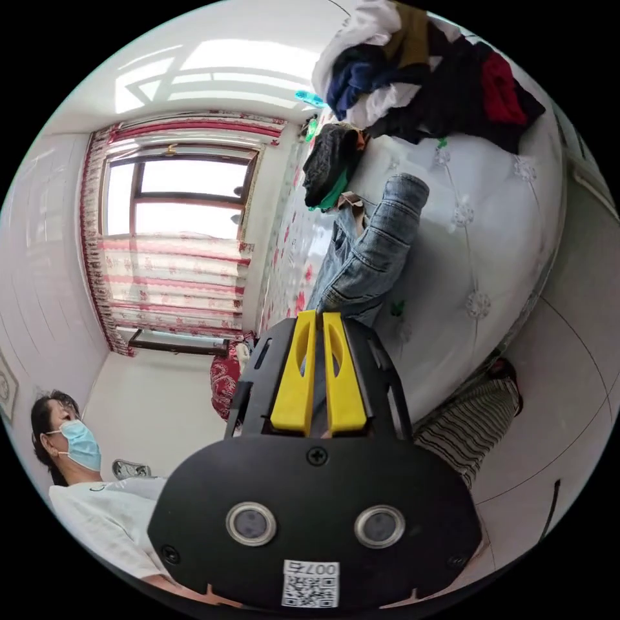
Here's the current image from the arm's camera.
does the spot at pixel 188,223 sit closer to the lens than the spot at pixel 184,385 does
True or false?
True
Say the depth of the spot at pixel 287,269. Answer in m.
1.26 m
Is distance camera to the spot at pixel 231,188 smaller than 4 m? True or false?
True
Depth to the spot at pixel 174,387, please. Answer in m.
2.21 m
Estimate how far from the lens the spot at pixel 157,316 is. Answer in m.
2.14 m
